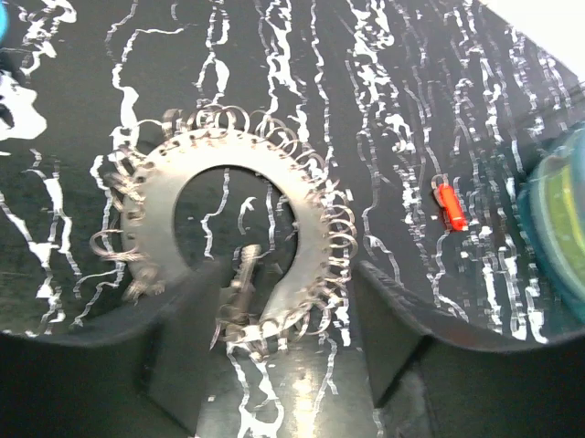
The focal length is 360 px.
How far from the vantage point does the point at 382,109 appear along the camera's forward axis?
0.346 m

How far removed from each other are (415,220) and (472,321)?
0.345 feet

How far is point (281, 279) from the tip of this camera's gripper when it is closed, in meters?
0.085

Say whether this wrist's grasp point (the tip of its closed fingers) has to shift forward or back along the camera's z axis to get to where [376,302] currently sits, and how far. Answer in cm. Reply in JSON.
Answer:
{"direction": "back", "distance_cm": 4.9}

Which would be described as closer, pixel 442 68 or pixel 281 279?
pixel 281 279

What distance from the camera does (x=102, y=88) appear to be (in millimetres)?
211

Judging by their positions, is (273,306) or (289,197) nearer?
(273,306)

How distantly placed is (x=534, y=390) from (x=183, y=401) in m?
0.087

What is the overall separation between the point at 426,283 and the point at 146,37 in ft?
0.930

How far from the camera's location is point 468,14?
20.86 inches

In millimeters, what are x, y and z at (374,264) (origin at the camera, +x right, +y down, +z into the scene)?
(63, 33, 279)

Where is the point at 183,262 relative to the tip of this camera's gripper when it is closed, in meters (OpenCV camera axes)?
(-0.061, 0.004, 0.055)

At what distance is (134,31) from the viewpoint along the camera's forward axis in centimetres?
23.3

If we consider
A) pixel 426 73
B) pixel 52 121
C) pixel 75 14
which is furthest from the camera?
pixel 426 73

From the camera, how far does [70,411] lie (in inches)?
2.20

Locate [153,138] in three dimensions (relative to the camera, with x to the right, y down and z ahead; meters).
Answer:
(-0.086, -0.052, 0.217)

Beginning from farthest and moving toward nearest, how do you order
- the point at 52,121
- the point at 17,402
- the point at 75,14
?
the point at 75,14 > the point at 52,121 > the point at 17,402

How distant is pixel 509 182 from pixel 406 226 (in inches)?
8.44

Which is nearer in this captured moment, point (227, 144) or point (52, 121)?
point (52, 121)

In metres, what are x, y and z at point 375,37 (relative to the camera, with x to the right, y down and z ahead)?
(0.087, -0.198, 0.379)

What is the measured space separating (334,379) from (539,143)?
49.4 cm

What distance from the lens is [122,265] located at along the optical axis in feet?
0.614

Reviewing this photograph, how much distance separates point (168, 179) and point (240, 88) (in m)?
0.097

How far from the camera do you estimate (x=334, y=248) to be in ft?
0.865

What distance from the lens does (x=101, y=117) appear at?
20.5cm

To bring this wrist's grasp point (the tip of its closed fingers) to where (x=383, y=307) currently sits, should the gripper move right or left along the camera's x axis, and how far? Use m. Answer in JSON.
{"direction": "right", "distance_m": 0.025}

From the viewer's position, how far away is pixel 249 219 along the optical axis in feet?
0.768
